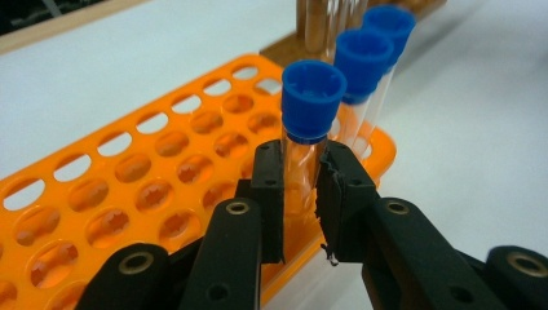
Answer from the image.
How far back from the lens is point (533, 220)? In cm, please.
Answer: Looking through the camera, point (533, 220) is about 16.7 cm away.
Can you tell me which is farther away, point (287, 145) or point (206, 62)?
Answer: Of point (287, 145) and point (206, 62), the camera is farther from point (206, 62).
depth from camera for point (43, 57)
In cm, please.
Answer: Along the camera's viewing axis, point (43, 57) is 29.2 cm out.
